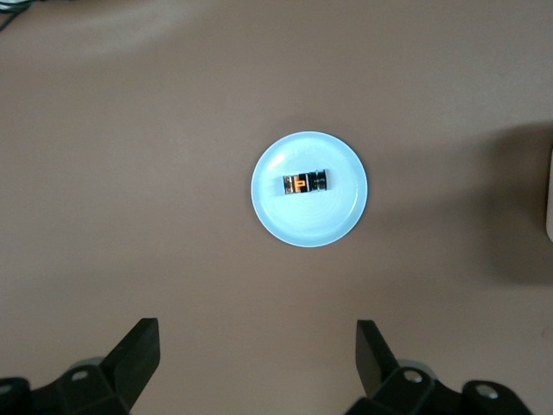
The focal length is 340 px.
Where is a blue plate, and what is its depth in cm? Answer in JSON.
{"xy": [285, 216], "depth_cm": 55.6}
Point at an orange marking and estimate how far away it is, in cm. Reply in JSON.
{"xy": [296, 184], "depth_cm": 51.9}
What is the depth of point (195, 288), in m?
0.603
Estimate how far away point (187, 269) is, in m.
0.599
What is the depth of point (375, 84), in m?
0.515
